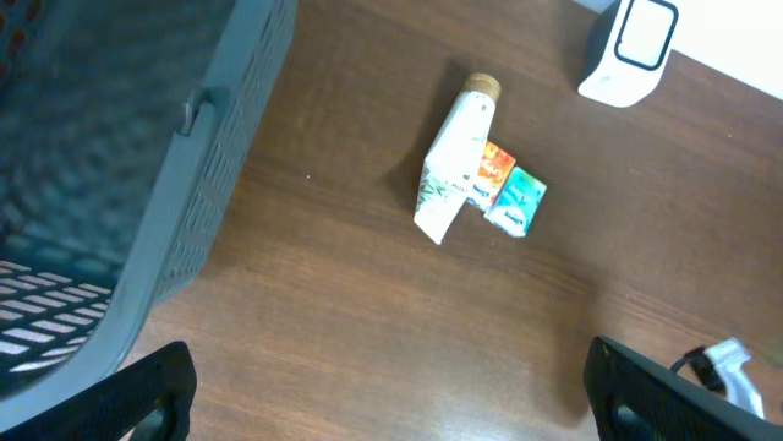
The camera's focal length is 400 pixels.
I'd like to know the width of the green packet at 509,214. Answer in centimeters.
=> approximately 5.0 cm
Before I go further, how long is the green packet at 509,214, in centimeters?
=> approximately 7.8 cm
At what distance from the camera does the white barcode scanner at 629,41 appear, in centimeters?
=> approximately 51.2 cm
